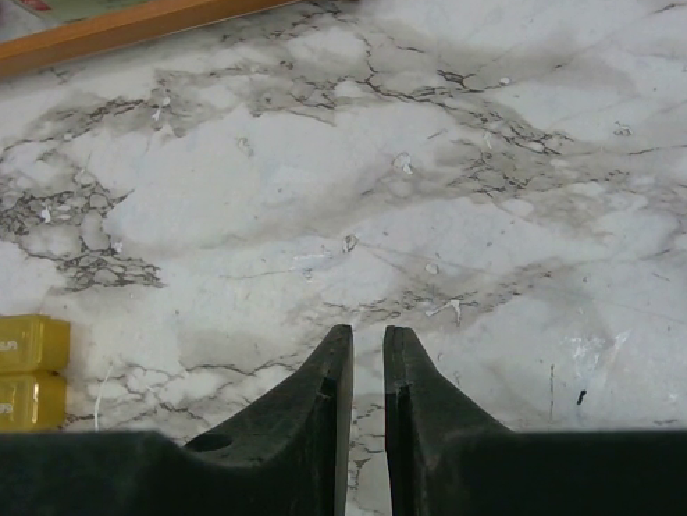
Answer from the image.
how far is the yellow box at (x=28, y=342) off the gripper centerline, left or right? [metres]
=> Left 0.172 metres.
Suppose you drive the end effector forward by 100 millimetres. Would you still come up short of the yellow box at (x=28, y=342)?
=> No.
